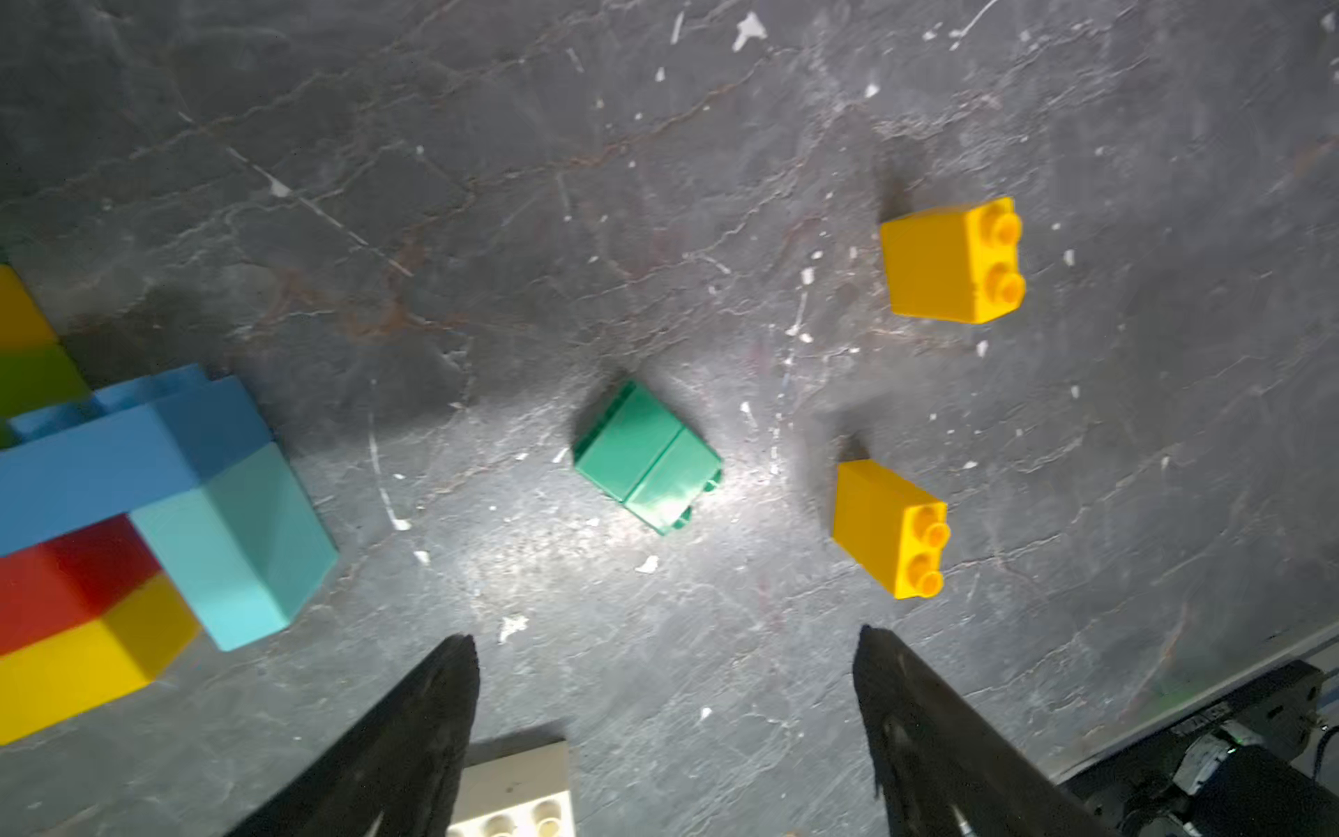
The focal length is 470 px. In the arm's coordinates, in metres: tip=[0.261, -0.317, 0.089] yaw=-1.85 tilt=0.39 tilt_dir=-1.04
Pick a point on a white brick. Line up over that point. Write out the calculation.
White brick: at (519, 794)
Where the gripper would land: (611, 512)
Error right in the image ~ -0.036 m
Error up in the image ~ -0.089 m
Image right, in the arm's axes = (cos(yaw), sin(yaw)) = (cos(-1.85), sin(-1.85)) = (-0.276, -0.961)
Image up, in the arm's axes = (-sin(yaw), cos(yaw)) = (0.961, -0.276)
Move = error right * image right + error up * image up = -0.036 * (-0.276, -0.961) + (-0.089) * (0.961, -0.276) = (-0.076, 0.059) m
Goal = tip + move = (0.261, -0.317) + (-0.076, 0.059) = (0.185, -0.258) m
Length of the move = sqrt((-0.076)**2 + 0.059**2) = 0.096 m
Lined up already (within 0.02 m)? 0.096 >= 0.02, so no
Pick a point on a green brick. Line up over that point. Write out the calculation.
Green brick: at (648, 457)
Where the gripper would land: (611, 512)
Error right in the image ~ 0.010 m
Error up in the image ~ 0.024 m
Image right, in the arm's axes = (cos(yaw), sin(yaw)) = (cos(-1.85), sin(-1.85)) = (-0.276, -0.961)
Image up, in the arm's axes = (-sin(yaw), cos(yaw)) = (0.961, -0.276)
Move = error right * image right + error up * image up = 0.010 * (-0.276, -0.961) + 0.024 * (0.961, -0.276) = (0.020, -0.016) m
Goal = tip + move = (0.261, -0.317) + (0.020, -0.016) = (0.281, -0.333) m
Length of the move = sqrt(0.020**2 + (-0.016)**2) = 0.026 m
Lined up already (within 0.02 m)? 0.026 >= 0.02, so no
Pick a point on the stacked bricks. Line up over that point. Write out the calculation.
Stacked bricks: at (146, 464)
Where the gripper would land: (611, 512)
Error right in the image ~ -0.105 m
Error up in the image ~ 0.035 m
Image right, in the arm's axes = (cos(yaw), sin(yaw)) = (cos(-1.85), sin(-1.85)) = (-0.276, -0.961)
Image up, in the arm's axes = (-sin(yaw), cos(yaw)) = (0.961, -0.276)
Move = error right * image right + error up * image up = -0.105 * (-0.276, -0.961) + 0.035 * (0.961, -0.276) = (0.063, 0.091) m
Goal = tip + move = (0.261, -0.317) + (0.063, 0.091) = (0.324, -0.226) m
Length of the move = sqrt(0.063**2 + 0.091**2) = 0.111 m
Lined up already (within 0.02 m)? 0.111 >= 0.02, so no
